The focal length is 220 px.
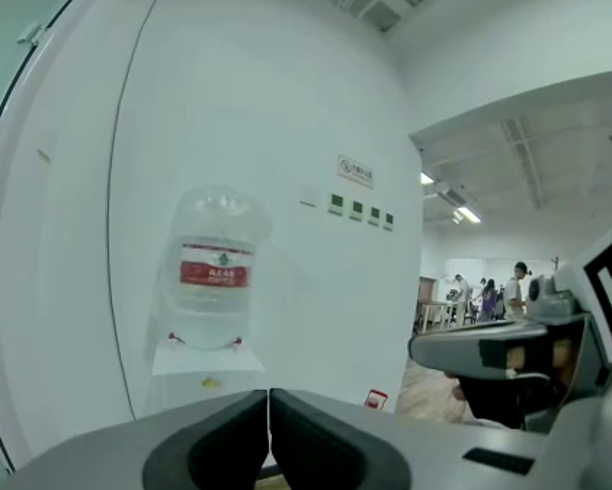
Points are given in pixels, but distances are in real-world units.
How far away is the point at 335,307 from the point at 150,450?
1008 millimetres

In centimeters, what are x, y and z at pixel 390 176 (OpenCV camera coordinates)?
(50.2, -41.4, 131.3)

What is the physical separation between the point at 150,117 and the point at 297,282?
84.8 centimetres

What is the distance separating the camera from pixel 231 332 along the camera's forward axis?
1.811ft

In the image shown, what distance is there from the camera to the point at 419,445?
0.163 ft

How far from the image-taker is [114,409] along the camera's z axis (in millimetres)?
446

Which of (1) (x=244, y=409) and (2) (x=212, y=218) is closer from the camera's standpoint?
(1) (x=244, y=409)

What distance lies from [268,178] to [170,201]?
0.380 meters

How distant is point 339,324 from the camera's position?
1010 millimetres

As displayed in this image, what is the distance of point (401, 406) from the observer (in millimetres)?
1613

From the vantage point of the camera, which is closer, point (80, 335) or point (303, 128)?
point (80, 335)

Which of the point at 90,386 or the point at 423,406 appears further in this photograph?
the point at 423,406

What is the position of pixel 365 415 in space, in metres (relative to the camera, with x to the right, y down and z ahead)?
(0.027, 0.066, 0.071)

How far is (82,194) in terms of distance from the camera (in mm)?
495

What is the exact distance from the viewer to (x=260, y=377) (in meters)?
0.502

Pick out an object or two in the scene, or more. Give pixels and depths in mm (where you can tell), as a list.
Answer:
- upturned water bottle (214, 271)
- white dispenser (202, 362): 456 mm

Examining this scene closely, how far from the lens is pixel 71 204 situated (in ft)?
1.551

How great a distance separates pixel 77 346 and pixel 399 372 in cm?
172.4
